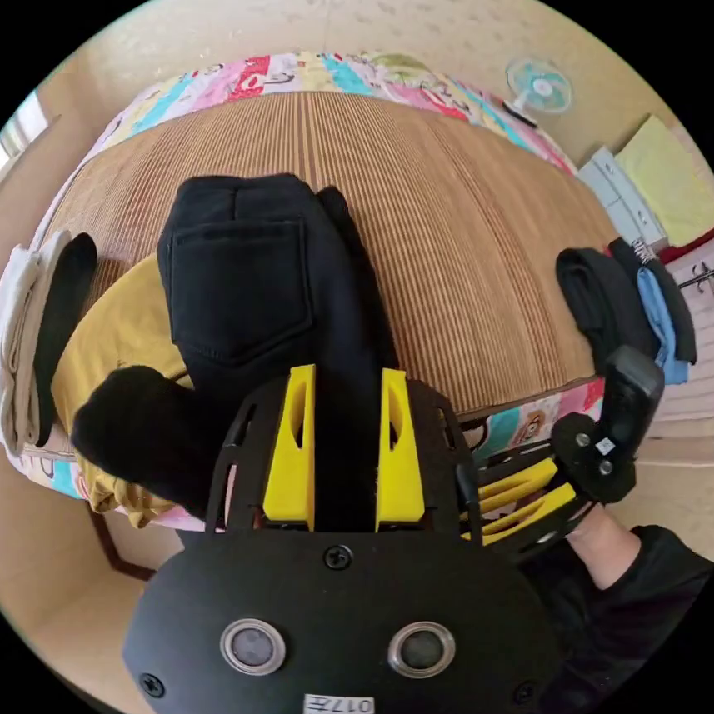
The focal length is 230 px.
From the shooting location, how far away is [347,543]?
0.045 meters

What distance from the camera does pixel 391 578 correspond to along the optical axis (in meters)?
0.038

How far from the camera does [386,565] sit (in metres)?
0.041

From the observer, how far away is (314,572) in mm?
39
